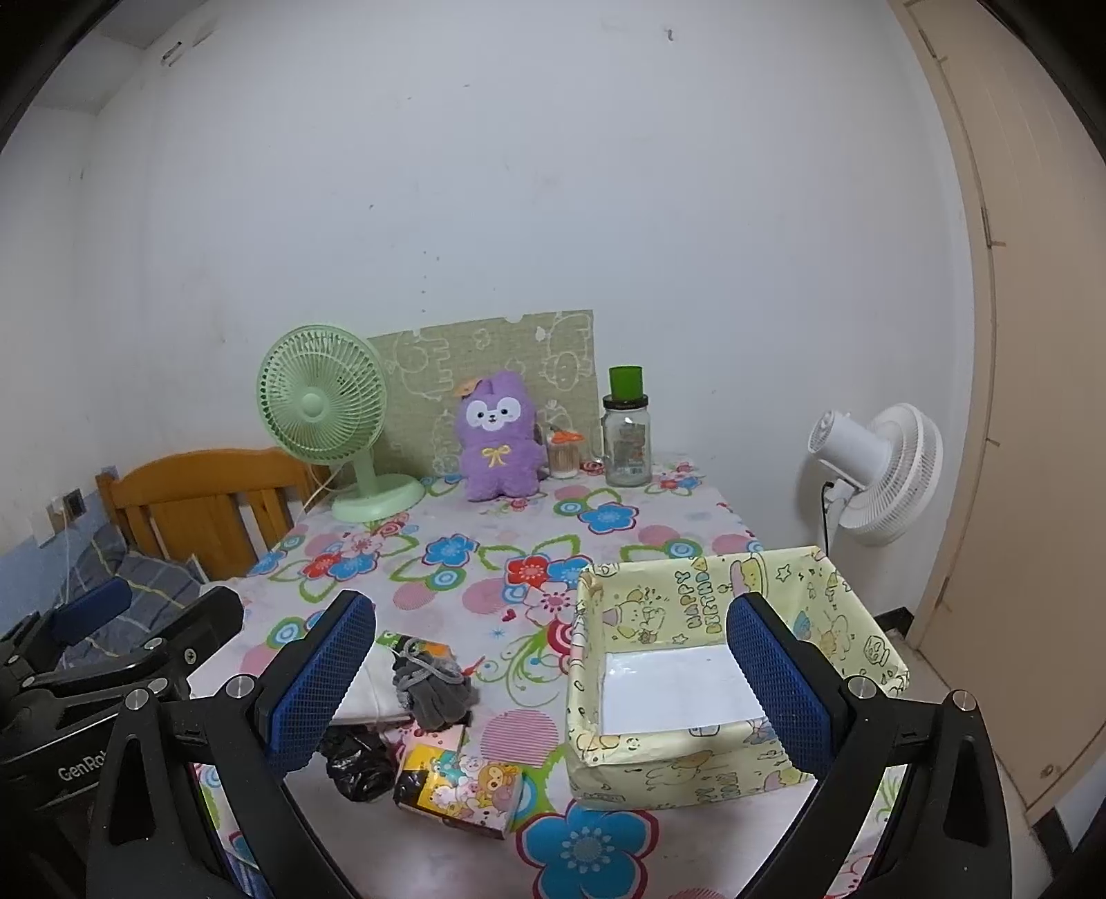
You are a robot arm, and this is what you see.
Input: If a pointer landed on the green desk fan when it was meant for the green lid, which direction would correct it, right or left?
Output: right
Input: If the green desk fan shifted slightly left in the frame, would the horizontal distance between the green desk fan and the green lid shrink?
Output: no
